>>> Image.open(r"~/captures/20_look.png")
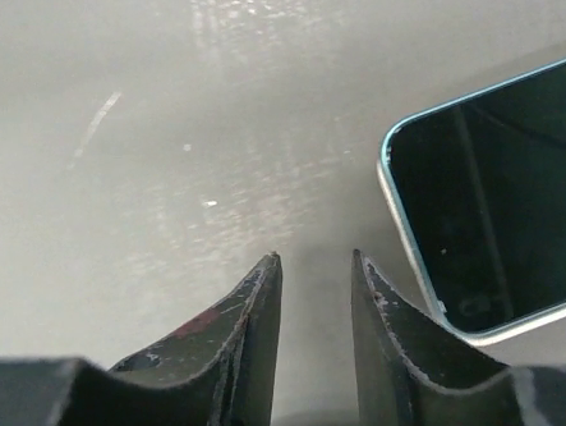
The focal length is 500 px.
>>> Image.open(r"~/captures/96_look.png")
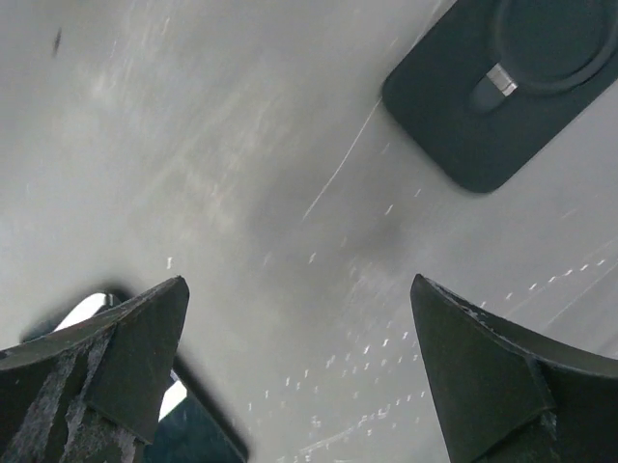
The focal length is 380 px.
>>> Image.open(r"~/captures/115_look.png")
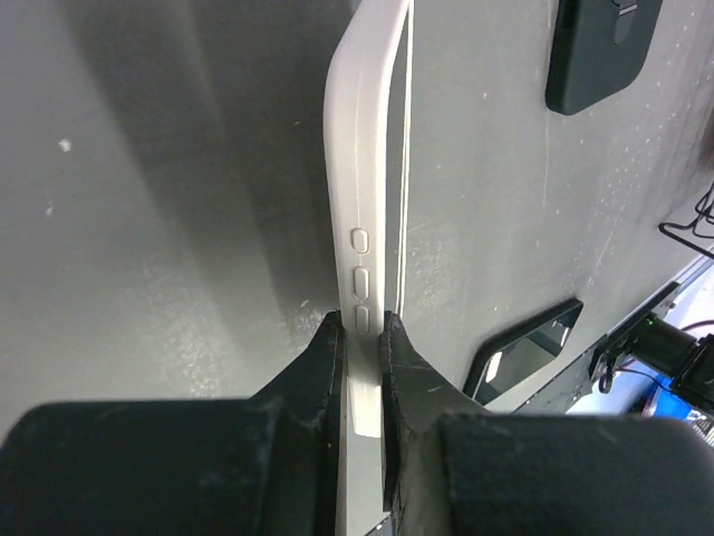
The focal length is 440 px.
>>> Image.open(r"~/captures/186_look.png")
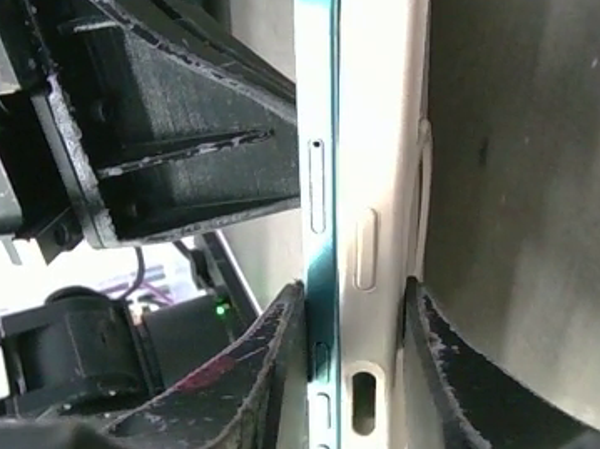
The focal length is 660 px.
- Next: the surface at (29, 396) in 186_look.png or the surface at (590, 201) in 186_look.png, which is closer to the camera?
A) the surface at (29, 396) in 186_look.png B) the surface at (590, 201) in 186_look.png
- B
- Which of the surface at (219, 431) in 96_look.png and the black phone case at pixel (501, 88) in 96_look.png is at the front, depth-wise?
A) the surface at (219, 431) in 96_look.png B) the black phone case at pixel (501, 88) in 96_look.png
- B
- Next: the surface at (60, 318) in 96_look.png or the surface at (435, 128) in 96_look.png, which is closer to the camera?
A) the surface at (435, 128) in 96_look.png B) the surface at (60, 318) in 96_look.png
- A
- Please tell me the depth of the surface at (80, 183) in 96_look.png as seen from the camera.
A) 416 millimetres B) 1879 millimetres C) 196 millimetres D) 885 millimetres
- C
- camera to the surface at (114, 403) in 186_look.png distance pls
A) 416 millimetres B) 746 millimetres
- A
